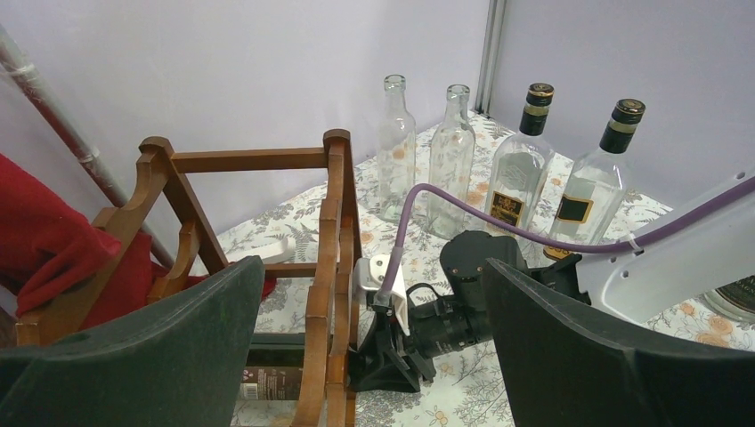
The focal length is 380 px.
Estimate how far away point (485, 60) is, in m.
0.91
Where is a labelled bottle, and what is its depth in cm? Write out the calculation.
Position in the image: (596, 189)
Opposite edges: (574, 162), (626, 181)
Apparent size = √((626 − 574)² + (181 − 162)²) = 55 px
Real size ≈ 6.3 cm
Distance from the camera = focal length × real size / apparent size = 380 × 6.3 / 55 = 43.5 cm
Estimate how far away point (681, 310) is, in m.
0.54
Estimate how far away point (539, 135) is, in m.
0.48
